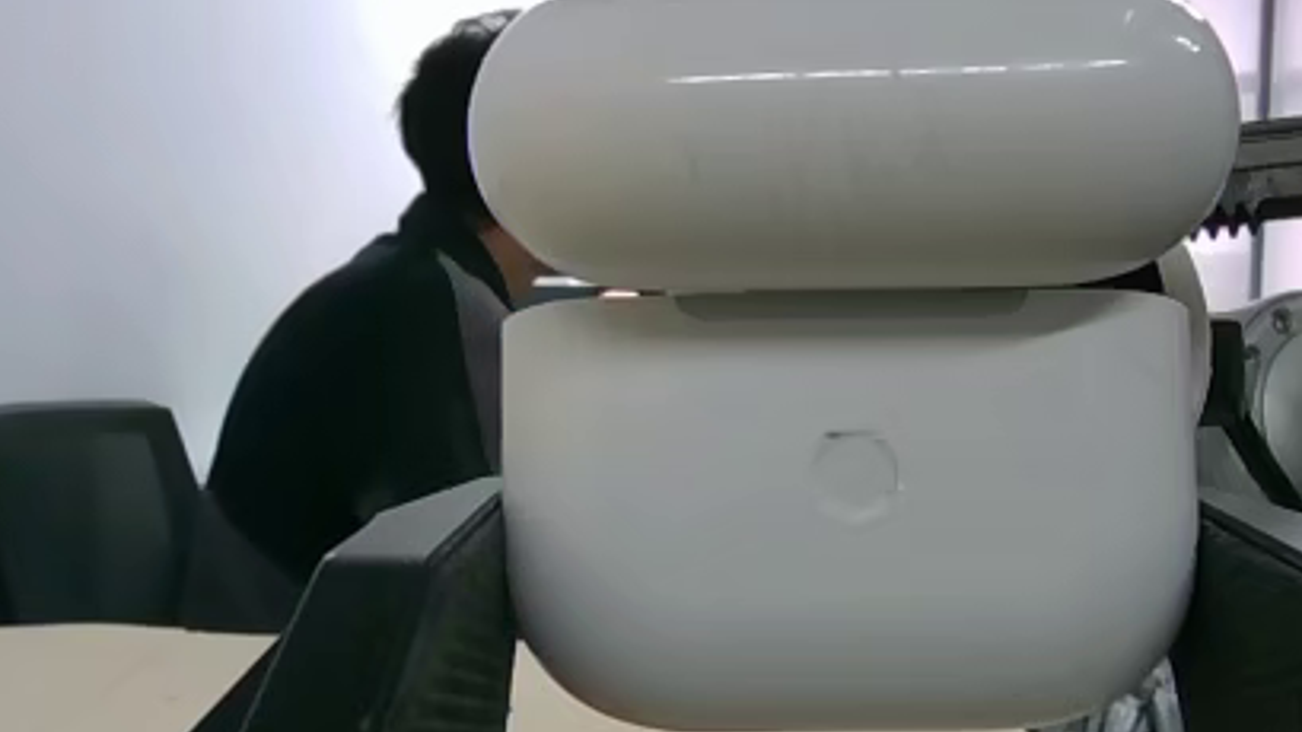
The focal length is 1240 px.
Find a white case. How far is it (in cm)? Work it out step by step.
Position in the image: (797, 510)
Endpoints: (507, 517), (1195, 506)
Apparent span = √((1195 - 507)² + (517 - 506)²) = 688 px
Actual span ≈ 5.0 cm
Depth = focal length · actual span / apparent span = 1240 · 5.0 / 688 = 9.0 cm
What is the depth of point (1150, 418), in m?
0.087
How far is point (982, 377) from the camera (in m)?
0.087
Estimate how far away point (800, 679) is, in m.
0.087
